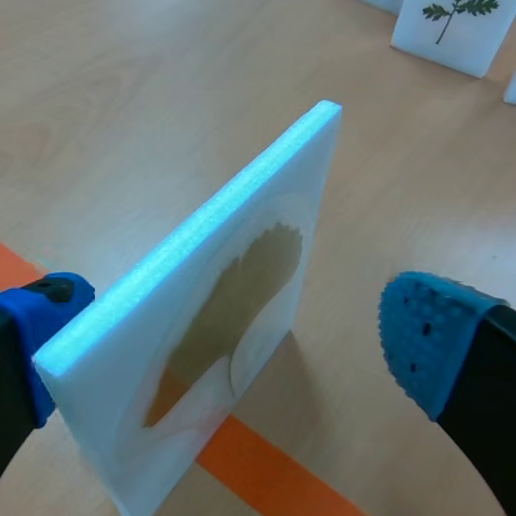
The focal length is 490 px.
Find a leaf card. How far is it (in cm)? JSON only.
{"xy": [235, 319], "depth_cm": 12.1}
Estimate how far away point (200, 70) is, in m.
0.282
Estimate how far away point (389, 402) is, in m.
0.168
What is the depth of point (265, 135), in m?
0.249
